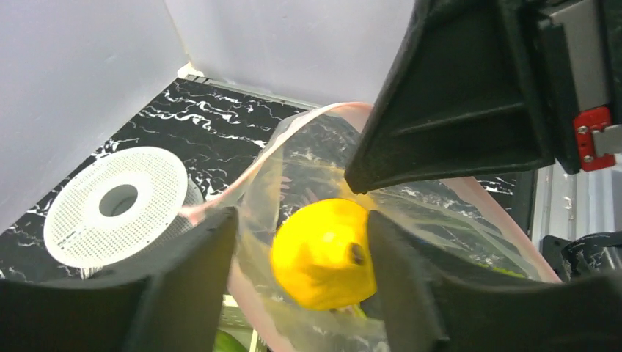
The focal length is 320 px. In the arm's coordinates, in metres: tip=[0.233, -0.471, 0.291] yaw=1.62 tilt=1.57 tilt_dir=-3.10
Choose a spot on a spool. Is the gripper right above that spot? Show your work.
Spool: at (113, 218)
Going straight down, the gripper lands at: (303, 230)
Offset right in the image ≈ -0.276 m
Offset up in the image ≈ 0.147 m
Image right, in the arm's axes = (cos(yaw), sin(yaw)) = (cos(1.62), sin(1.62)) = (-0.049, 0.999)
Image up, in the arm's axes = (-sin(yaw), cos(yaw)) = (-0.999, -0.049)
Move = offset right × image right + offset up × image up = -0.276 × (-0.049, 0.999) + 0.147 × (-0.999, -0.049) = (-0.133, -0.283) m
Goal = tip + move = (0.233, -0.471) + (-0.133, -0.283) = (0.100, -0.754) m
Distance to move = √((-0.133)² + (-0.283)²) = 0.313 m
Lined up (within 0.02 m)? 0.313 ≥ 0.02, so no
